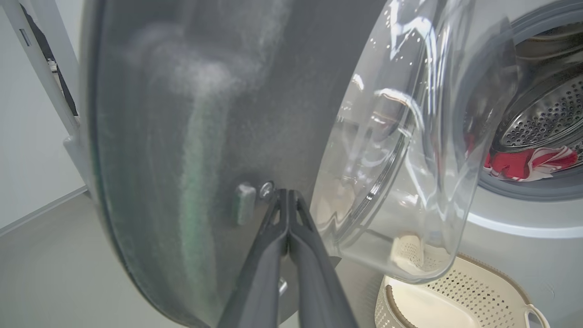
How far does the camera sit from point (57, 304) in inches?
17.19

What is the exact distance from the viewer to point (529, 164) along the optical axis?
15.98 inches

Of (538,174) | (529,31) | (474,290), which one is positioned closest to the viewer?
(529,31)

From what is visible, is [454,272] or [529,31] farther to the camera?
[454,272]

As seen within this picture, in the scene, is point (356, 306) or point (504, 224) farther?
point (356, 306)

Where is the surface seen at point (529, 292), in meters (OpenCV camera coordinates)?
(0.509, 0.284, 0.439)

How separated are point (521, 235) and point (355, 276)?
344 millimetres

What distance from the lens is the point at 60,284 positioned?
46.6 centimetres

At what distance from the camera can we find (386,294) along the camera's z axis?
0.389m

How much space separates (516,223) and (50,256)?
3.385 ft

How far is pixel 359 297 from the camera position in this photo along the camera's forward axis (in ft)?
1.665

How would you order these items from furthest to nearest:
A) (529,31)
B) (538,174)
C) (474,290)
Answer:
(474,290) > (538,174) > (529,31)

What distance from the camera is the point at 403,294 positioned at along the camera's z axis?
51.3cm

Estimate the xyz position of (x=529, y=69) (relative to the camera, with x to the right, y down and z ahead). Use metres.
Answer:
(0.549, -0.208, 0.479)

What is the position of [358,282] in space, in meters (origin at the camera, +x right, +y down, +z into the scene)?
(0.163, 0.297, 0.533)

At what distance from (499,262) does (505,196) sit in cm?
16.1

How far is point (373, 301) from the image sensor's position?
501 mm

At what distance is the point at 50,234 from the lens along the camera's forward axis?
55.1 centimetres

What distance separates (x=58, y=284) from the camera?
1.533 ft

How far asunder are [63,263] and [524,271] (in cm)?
102.9

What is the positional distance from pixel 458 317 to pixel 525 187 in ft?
1.061

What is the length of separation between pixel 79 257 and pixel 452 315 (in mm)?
886

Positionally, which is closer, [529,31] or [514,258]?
[529,31]
